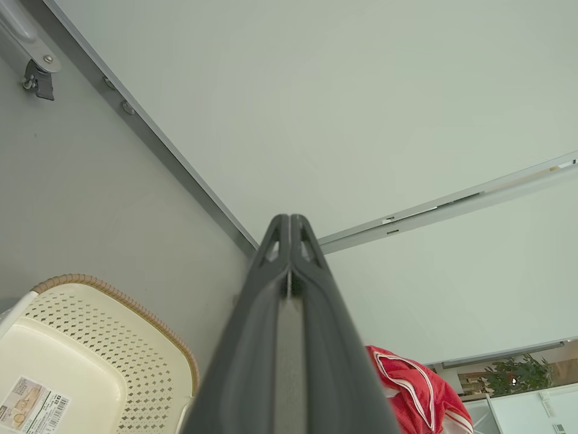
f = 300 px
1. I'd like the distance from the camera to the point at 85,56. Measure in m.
approximately 0.653 meters
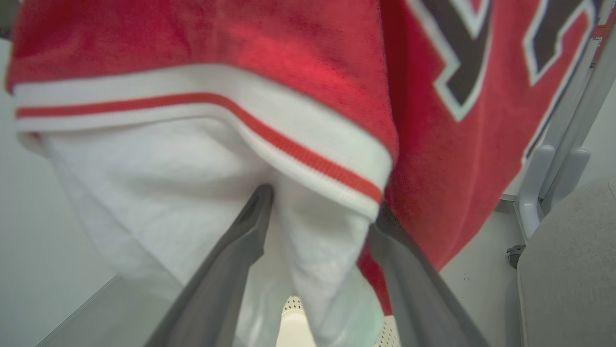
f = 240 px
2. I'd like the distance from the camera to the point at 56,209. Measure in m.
approximately 0.435 meters
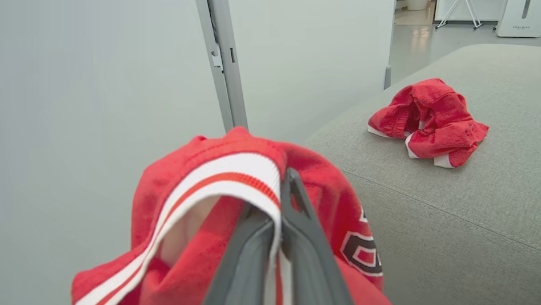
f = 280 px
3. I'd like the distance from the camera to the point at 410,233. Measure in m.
approximately 0.403 meters
